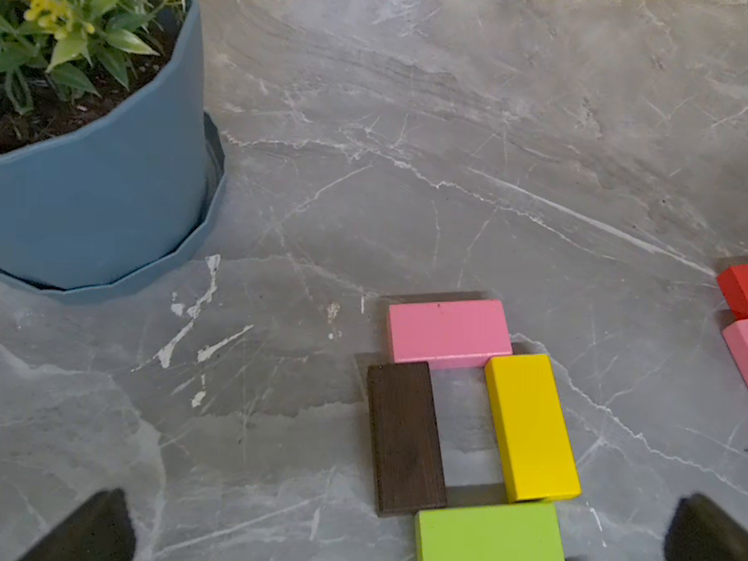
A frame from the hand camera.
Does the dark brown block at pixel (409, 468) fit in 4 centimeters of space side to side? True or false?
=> True.
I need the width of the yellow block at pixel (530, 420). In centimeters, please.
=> 3.2
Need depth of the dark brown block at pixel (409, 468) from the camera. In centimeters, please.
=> 24.0
